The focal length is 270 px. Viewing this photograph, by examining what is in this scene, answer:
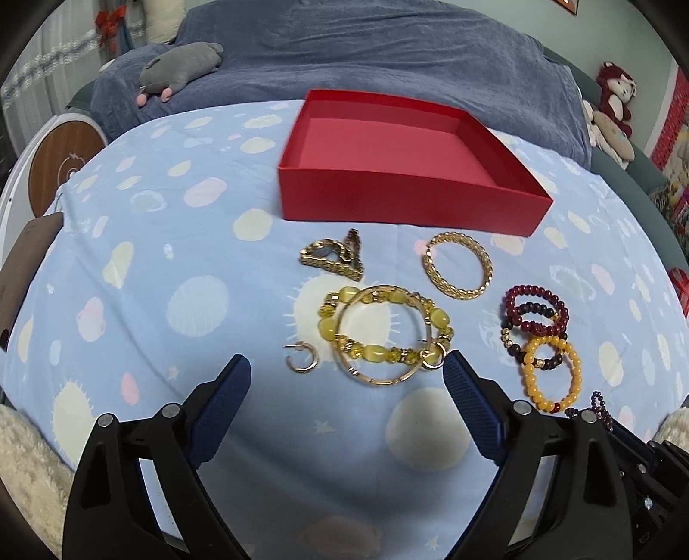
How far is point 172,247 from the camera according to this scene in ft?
0.60

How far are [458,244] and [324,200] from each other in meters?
0.12

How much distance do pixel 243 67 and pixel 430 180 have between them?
125.5 cm

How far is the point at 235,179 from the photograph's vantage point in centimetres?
23.9

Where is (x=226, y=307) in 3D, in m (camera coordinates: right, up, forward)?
(-0.076, -0.018, 0.157)

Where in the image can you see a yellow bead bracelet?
(375, 351)

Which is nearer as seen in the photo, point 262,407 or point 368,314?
point 262,407

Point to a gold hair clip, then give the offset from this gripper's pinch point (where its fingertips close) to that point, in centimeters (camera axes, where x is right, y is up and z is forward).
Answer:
(332, 259), offset (-0.9, 4.9, 5.5)

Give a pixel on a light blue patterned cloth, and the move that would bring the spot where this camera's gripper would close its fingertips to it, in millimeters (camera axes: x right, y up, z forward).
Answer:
(151,280), offset (-147, 34, 32)

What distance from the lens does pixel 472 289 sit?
0.18m

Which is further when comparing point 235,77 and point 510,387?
point 235,77

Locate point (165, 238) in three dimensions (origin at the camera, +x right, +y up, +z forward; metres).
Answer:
(-0.155, 0.036, 0.188)

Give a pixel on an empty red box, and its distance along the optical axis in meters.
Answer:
(414, 194), 0.185 meters

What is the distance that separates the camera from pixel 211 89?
2.241 ft

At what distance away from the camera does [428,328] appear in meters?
0.15

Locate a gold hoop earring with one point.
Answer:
(304, 364)

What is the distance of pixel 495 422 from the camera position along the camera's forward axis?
0.209 feet

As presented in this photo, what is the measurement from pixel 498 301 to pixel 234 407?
0.18 m

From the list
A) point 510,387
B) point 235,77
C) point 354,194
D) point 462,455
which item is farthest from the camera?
point 235,77

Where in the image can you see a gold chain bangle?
[433, 269]

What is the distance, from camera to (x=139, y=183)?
9.48 inches

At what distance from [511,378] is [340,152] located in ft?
0.91

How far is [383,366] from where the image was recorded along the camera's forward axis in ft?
0.47
